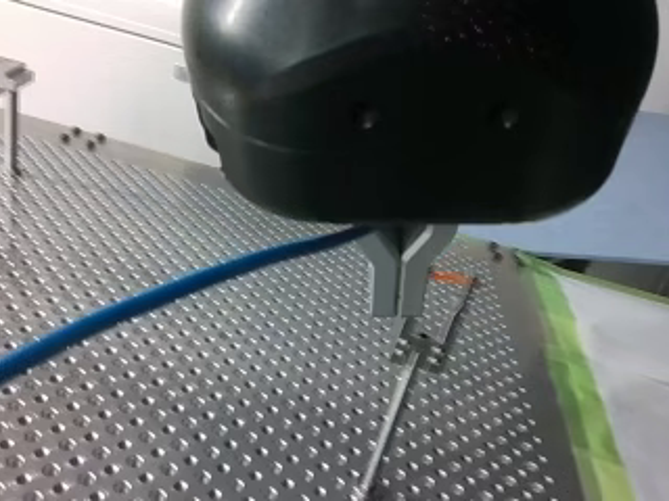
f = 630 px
- Could you tell me how far apart pixel 287,320 and pixel 105,72 really are?
A) 85 cm
B) 48 cm
- A
- ok so pixel 109,216 and pixel 105,72, which one is further away from the camera in this shot
A) pixel 109,216
B) pixel 105,72
- B
- How far into the scene is pixel 287,320, counting from the camera?
A) 20 cm
B) 54 cm
C) 33 cm
- B
- At what distance from the camera does pixel 57,414 appear?
A) 39 cm
B) 66 cm
- A
- I want the depth gap: how far behind pixel 220,299 is pixel 1,30?
A) 64 cm
B) 99 cm
- A
- Tell me the distance from the camera to pixel 231,203.
A) 222 cm
B) 71 cm
C) 40 cm
D) 126 cm
- B
